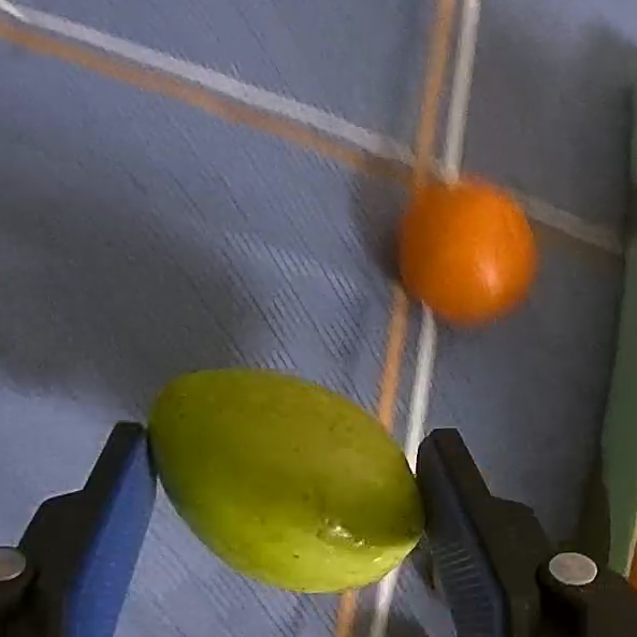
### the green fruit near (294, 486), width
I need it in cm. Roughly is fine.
3 cm

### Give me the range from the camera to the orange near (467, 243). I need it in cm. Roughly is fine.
16 cm

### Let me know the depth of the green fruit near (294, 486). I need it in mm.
94 mm

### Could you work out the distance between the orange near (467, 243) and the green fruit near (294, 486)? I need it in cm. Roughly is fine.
8 cm

